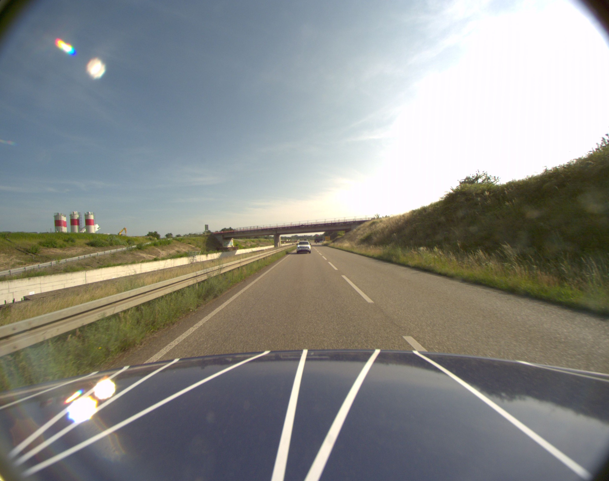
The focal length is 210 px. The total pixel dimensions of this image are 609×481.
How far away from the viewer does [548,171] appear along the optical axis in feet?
43.6

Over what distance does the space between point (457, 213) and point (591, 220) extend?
977 cm

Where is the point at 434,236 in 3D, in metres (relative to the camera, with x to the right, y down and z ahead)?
(11.04, -0.54, 18.39)

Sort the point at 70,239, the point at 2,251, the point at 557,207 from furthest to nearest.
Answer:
1. the point at 70,239
2. the point at 2,251
3. the point at 557,207

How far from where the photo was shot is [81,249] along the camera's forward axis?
49480 millimetres

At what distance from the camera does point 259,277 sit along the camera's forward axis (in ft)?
33.5

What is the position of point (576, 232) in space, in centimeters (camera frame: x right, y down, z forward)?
(1052, -39, 831)

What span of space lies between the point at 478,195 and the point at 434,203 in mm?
8411

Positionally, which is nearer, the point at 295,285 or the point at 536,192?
the point at 295,285

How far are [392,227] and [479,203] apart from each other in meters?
13.5

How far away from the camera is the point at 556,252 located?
27.2 ft

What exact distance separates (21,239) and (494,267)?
71.9m

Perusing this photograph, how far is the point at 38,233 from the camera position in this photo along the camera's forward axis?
46.3 meters

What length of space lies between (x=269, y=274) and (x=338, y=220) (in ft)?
197

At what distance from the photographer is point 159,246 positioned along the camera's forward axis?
66.8m

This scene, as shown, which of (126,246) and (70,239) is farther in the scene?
(126,246)

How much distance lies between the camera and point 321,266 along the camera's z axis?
13990 mm

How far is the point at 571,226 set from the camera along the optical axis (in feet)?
29.7

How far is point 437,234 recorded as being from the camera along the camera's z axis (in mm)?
18063

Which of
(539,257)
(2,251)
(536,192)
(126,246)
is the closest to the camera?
(539,257)

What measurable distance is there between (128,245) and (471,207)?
69.7m

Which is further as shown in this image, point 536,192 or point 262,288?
point 536,192

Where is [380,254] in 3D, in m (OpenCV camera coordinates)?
(6.07, 0.97, 17.31)
